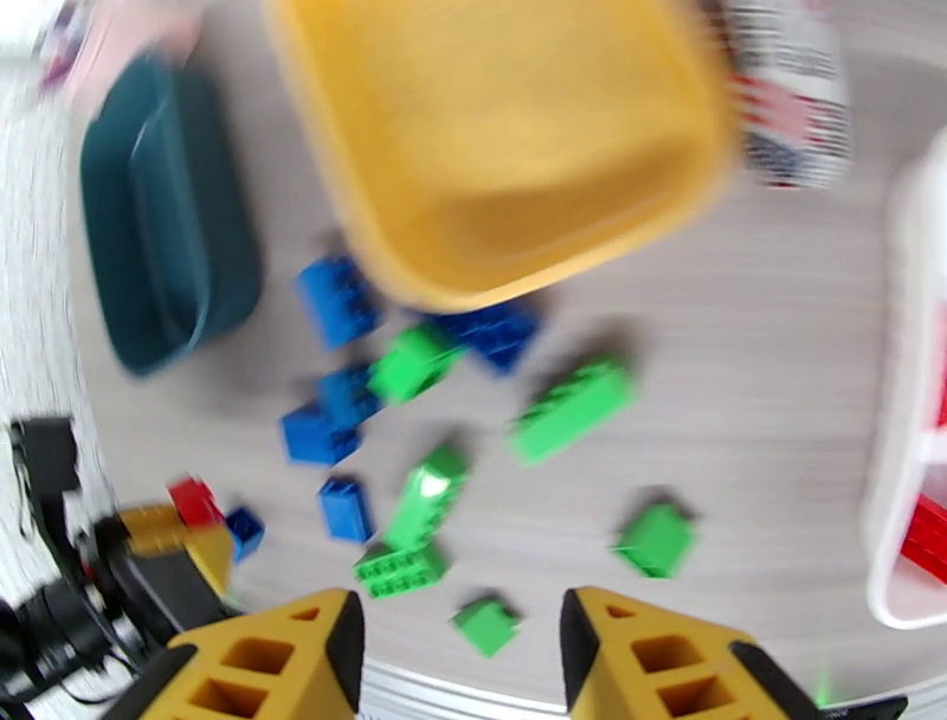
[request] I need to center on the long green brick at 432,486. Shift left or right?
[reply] left
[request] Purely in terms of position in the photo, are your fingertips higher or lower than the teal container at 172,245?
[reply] lower
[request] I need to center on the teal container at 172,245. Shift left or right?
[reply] left
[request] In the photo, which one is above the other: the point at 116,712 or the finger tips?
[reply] the finger tips
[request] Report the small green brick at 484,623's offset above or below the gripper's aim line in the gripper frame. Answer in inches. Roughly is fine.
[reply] down: 8 in
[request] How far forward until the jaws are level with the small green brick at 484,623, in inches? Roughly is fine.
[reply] approximately 5 in
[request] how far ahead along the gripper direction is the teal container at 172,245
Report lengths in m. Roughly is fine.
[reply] approximately 0.30 m
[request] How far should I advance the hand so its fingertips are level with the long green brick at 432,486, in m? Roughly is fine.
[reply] approximately 0.15 m
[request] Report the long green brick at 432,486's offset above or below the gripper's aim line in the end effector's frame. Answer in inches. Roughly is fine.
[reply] down: 4 in
